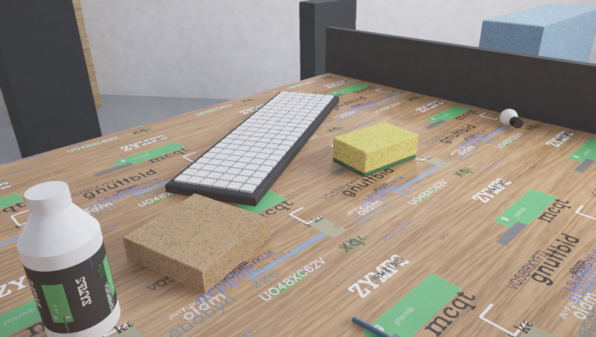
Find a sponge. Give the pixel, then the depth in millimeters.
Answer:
[374, 149], 637 millimeters

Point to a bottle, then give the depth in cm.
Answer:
(67, 265), 34.9 cm

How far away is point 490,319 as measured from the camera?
40.0 cm

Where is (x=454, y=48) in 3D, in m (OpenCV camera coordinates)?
(0.305, -0.235, 0.900)

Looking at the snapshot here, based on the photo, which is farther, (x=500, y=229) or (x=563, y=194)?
(x=563, y=194)

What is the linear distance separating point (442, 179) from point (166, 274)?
1.262 feet

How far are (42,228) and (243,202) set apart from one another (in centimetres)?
26.6

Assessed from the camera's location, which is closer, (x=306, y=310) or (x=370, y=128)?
(x=306, y=310)

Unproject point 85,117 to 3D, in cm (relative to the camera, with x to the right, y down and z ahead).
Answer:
(-125.6, -30.1, 273.1)

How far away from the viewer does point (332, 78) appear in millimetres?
1115

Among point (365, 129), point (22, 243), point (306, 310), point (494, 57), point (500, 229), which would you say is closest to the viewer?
point (22, 243)

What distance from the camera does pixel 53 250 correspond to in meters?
0.34

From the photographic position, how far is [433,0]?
3209 mm

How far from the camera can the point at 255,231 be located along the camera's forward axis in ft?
1.60

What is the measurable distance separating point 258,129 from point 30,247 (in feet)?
1.54

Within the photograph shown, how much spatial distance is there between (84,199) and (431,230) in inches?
17.28

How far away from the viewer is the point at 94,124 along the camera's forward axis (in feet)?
9.13

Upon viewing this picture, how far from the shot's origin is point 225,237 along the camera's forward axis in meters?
0.47

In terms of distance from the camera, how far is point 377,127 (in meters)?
0.71
